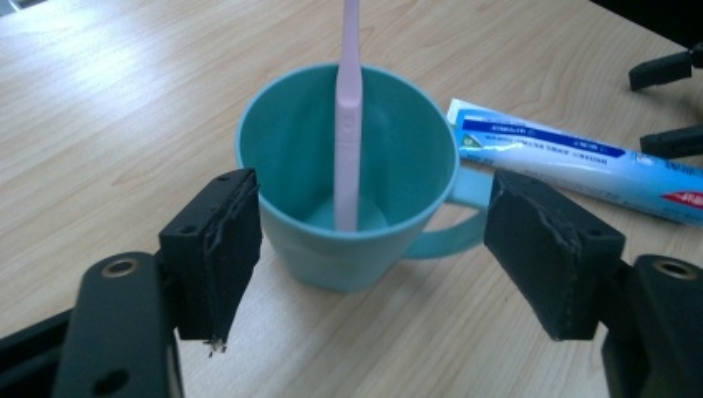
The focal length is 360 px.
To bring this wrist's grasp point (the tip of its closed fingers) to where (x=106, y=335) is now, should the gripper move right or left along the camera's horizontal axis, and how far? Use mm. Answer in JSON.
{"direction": "left", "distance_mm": 48}

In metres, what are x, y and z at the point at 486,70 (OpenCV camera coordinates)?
(0.122, -0.116, 0.323)

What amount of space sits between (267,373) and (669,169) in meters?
0.282

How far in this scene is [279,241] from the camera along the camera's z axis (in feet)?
0.480

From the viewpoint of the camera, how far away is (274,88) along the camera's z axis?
15.3 cm

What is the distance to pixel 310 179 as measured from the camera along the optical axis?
21.4 centimetres

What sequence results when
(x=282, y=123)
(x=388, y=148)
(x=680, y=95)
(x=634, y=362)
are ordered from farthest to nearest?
1. (x=680, y=95)
2. (x=388, y=148)
3. (x=282, y=123)
4. (x=634, y=362)

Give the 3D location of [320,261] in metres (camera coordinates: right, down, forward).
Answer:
(-0.013, 0.025, 0.147)

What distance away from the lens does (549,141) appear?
252mm

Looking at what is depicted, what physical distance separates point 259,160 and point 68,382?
12.1cm

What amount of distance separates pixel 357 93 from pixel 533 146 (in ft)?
0.511

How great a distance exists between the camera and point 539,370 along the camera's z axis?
0.660ft

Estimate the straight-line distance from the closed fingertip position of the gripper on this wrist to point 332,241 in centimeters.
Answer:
2.4

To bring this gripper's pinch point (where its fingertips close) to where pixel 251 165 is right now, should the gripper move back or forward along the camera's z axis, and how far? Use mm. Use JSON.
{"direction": "forward", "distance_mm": 39}

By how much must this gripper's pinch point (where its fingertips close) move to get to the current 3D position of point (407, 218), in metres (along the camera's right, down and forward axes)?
(0.021, 0.009, 0.090)

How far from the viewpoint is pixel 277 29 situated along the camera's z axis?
0.325 m

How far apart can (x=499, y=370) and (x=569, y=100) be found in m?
0.242

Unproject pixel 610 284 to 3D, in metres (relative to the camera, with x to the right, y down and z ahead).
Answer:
(0.052, 0.017, 0.071)

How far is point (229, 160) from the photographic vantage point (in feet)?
0.824

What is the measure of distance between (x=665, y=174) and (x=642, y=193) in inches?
0.68

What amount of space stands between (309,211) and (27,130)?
8.14 inches

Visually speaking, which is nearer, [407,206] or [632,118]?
[407,206]

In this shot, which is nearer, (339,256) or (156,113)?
(339,256)

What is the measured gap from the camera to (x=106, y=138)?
0.821ft

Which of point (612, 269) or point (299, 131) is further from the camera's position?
point (299, 131)

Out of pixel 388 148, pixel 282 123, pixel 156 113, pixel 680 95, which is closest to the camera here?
pixel 282 123

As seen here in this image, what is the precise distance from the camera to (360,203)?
0.234m
